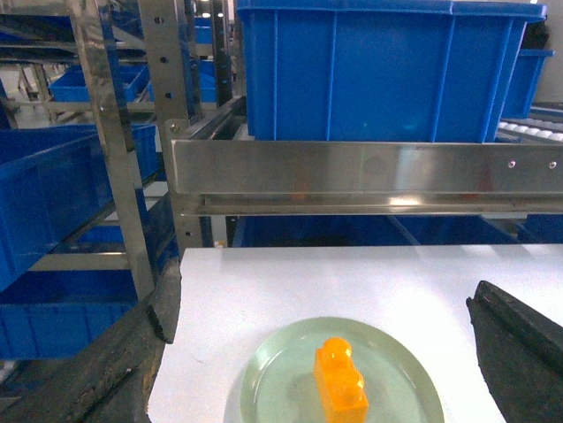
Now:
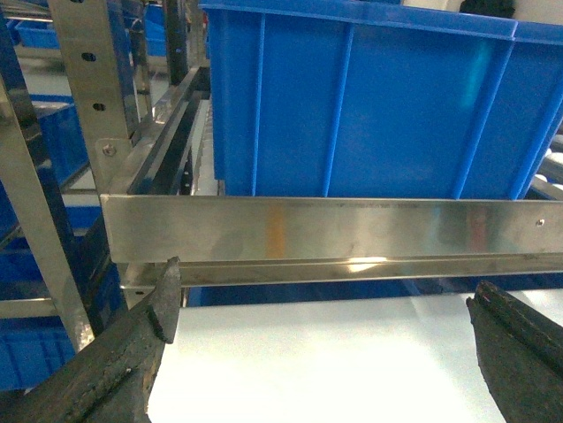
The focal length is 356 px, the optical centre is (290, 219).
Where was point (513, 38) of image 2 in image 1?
[451, 12]
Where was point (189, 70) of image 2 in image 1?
[233, 97]
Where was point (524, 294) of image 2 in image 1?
[523, 247]
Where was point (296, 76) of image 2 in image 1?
[301, 52]
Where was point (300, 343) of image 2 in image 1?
[317, 271]
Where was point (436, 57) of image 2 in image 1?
[398, 32]
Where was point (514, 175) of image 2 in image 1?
[479, 122]
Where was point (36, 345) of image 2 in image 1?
[108, 317]
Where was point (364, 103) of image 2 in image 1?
[350, 68]
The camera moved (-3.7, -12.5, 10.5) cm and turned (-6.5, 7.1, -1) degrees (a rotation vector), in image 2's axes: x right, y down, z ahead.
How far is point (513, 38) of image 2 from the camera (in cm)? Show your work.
Same point in image 1: (451, 12)
Lens distortion: small
Corrected for the turn = (451, 12) rotated by (6.5, -7.1, 1) degrees = (414, -31)
Disparity in x = 414 - 513 = -99 px
Pixels from centre = 414 - 290 = 124 px
Depth = (focal length * move right - pixels from centre * move ahead) / disparity = (356 * (-3.7) - 124 * 10.5) / (-99) = (-1317.2 - 1302) / (-99) = -2619.2 / (-99) = 26.5 cm
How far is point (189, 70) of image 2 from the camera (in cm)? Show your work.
Same point in image 1: (233, 97)
Lens distortion: small
Corrected for the turn = (233, 97) rotated by (6.5, -7.1, 1) degrees = (185, 44)
Disparity in y = 44 - 70 = -26 px
Pixels from centre = 44 - 219 = -175 px
Depth = (focal length * move down - pixels from centre * move ahead) / disparity = (356 * (-12.5) - (-175) * 10.5) / (-26) = (-4450 - (-1837.5)) / (-26) = -2612.5 / (-26) = 100.5 cm
